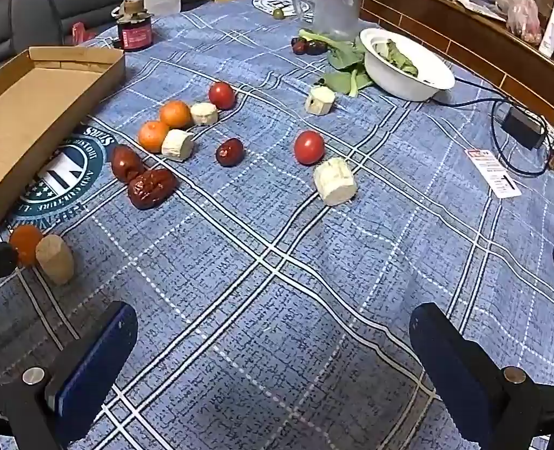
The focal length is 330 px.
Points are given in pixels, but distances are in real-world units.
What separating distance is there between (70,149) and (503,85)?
1.000m

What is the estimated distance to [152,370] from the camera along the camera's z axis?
0.622 ft

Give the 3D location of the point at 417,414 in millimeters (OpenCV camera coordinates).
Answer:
(94, 128, 184)

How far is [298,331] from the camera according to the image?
218mm

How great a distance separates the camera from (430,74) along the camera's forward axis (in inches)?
16.70

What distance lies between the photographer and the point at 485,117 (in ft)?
1.431

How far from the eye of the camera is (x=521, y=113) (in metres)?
0.419

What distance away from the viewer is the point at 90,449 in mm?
147

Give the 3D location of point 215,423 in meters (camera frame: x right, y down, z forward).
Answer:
(-0.036, 0.120, 0.174)

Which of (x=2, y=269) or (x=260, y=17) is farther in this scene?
(x=260, y=17)

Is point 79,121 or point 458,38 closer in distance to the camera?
point 79,121

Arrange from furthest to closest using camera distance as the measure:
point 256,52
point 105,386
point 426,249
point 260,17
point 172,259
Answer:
point 260,17 → point 256,52 → point 426,249 → point 172,259 → point 105,386

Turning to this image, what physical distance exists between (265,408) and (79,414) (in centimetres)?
14.3

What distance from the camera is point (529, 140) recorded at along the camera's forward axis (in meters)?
0.403

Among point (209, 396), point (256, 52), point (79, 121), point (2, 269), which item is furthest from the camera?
point (256, 52)

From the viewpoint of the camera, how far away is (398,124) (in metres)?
0.379

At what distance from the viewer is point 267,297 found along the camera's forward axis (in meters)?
0.234

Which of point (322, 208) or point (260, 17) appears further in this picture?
point (260, 17)

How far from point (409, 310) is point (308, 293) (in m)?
0.080

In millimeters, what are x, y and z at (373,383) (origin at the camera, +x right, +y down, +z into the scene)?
(64, 105, 197)

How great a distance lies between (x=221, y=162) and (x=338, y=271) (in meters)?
0.145

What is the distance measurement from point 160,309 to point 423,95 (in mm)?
409

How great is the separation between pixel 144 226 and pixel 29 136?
8.39 inches
